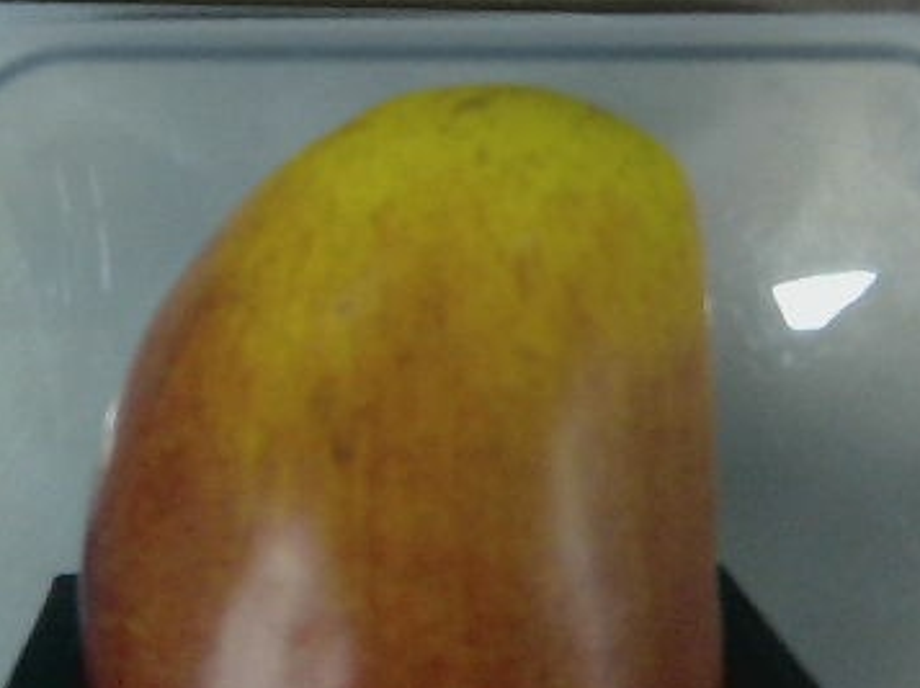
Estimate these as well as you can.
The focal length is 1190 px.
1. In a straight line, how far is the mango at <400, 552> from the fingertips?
39 millimeters
